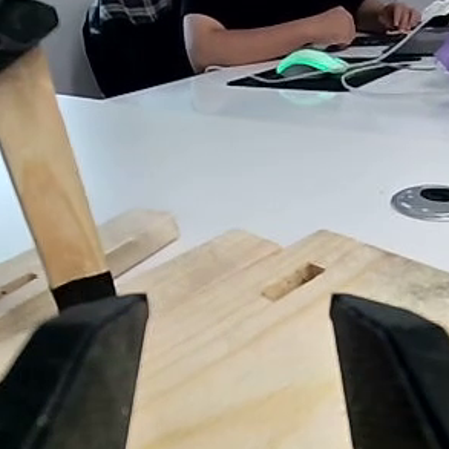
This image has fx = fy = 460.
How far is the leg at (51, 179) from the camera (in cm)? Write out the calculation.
Physical span ≈ 2.4 cm
Endpoints: (18, 192), (77, 170)
Apparent span = √((77 - 18)² + (192 - 170)²) = 63 px
Distance from the camera = focal length · physical span / apparent span = 460 · 2.4 / 63 = 17.5 cm
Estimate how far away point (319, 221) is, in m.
0.32
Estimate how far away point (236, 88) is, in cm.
76.5
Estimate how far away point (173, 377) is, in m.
0.17
